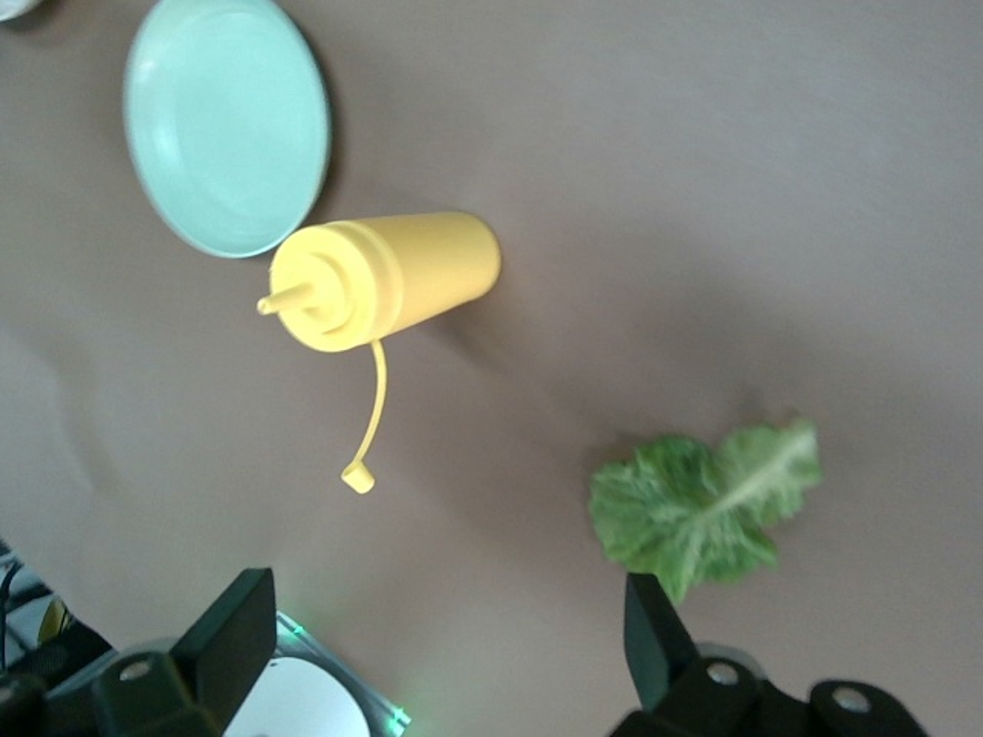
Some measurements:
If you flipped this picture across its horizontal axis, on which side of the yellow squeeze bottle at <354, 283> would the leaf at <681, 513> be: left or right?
right

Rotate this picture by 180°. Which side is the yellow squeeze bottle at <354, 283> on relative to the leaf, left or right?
right

